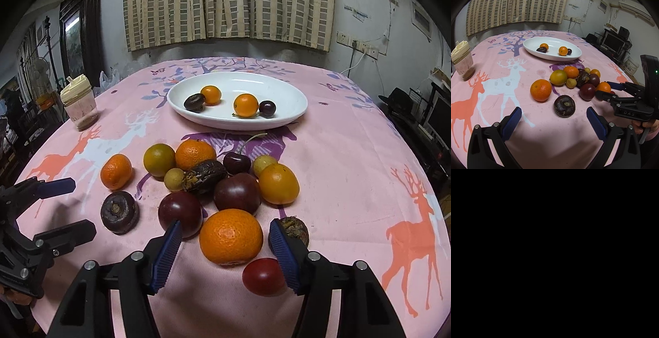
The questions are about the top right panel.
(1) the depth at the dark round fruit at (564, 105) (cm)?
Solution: The camera is 13.9 cm from the dark round fruit at (564, 105).
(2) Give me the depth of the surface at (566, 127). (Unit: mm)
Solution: Close to 129 mm.
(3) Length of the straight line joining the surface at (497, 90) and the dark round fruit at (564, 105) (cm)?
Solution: My estimate is 15.3 cm.
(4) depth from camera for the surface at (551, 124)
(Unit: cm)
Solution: 13.0 cm.
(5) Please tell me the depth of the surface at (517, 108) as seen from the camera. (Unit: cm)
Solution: The surface at (517, 108) sits about 10.2 cm away.
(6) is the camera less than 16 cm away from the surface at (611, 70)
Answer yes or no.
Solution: No.
